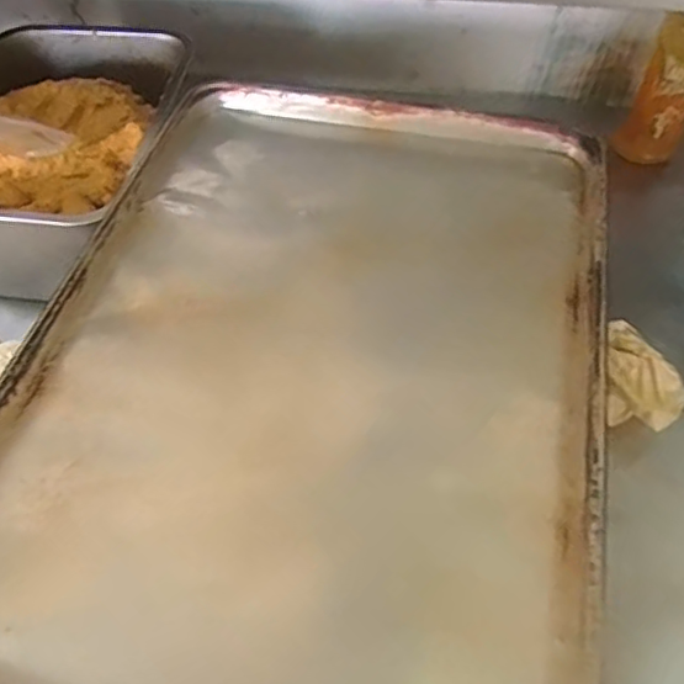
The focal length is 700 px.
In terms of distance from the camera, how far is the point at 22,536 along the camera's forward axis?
428 mm

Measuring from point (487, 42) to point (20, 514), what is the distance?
2.884ft

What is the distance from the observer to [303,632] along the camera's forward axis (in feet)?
1.393

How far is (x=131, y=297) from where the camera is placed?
55.7 cm

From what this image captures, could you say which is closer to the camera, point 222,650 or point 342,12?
point 222,650

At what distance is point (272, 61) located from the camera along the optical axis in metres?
1.033

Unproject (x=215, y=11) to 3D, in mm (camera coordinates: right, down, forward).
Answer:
(-177, -454, 945)

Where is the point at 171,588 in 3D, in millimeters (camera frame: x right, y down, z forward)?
(-106, 152, 421)

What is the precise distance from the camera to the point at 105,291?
563 millimetres

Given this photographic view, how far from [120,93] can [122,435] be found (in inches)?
18.42

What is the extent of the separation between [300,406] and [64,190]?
36.5cm

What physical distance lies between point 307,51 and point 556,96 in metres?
0.357

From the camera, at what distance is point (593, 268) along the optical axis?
23.14 inches

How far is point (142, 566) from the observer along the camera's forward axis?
0.425 m

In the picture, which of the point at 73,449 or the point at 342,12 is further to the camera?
the point at 342,12

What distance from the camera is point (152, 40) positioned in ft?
2.717

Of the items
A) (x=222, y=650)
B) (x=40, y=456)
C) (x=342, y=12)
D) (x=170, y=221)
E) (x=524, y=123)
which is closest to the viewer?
(x=222, y=650)

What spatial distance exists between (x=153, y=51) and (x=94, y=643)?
0.708 meters

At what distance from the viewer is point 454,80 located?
105.1 centimetres

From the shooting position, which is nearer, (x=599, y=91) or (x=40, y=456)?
(x=40, y=456)

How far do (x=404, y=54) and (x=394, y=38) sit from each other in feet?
0.093

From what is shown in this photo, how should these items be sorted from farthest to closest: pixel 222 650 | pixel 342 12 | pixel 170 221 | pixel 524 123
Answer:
1. pixel 342 12
2. pixel 524 123
3. pixel 170 221
4. pixel 222 650

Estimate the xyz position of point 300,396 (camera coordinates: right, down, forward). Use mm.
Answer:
(-33, 40, 514)
